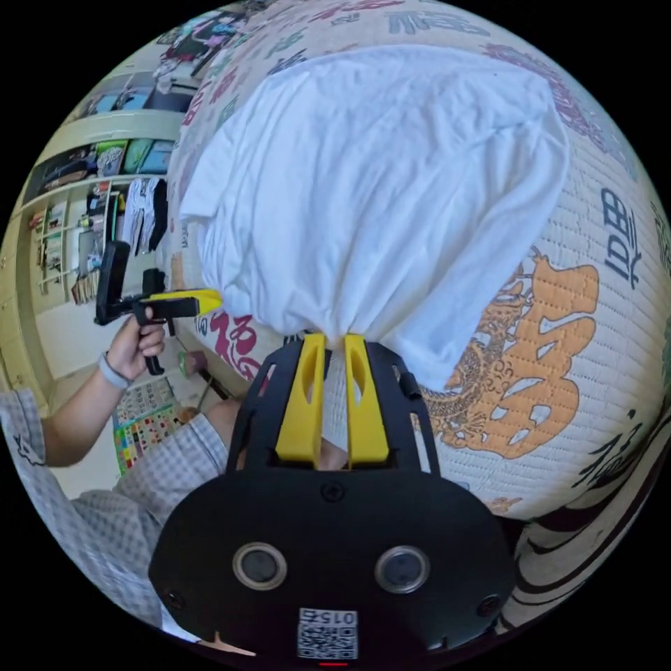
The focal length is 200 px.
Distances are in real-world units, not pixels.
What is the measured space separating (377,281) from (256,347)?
0.184m

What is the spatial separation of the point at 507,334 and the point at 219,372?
1.813 meters

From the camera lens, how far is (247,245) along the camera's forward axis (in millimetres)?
163

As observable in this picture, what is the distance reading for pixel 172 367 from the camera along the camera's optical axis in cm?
163.6

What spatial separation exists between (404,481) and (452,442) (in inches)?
4.94

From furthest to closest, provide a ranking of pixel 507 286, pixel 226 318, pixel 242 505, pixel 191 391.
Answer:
1. pixel 191 391
2. pixel 226 318
3. pixel 507 286
4. pixel 242 505

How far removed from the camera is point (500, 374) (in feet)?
0.337

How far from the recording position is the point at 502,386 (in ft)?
0.340

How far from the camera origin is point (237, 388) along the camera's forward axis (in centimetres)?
135.9

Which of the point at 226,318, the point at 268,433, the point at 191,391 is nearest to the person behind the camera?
the point at 268,433

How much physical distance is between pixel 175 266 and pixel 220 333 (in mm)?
328

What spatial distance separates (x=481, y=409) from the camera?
0.115 metres

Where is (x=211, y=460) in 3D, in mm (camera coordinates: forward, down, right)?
(303, 239, -246)

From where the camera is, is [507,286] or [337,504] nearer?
[337,504]

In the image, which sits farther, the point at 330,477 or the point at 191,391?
the point at 191,391

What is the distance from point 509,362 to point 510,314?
0.102 feet

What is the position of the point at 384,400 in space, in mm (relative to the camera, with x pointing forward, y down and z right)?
(77, 24, 20)

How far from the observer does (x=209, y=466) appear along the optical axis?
0.961 feet

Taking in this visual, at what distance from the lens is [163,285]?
0.516 m

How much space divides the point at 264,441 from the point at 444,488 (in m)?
0.060

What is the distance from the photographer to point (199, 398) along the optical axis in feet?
4.513

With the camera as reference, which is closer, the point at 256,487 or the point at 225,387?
the point at 256,487

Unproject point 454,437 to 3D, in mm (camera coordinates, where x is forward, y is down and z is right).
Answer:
(131, 79, 98)
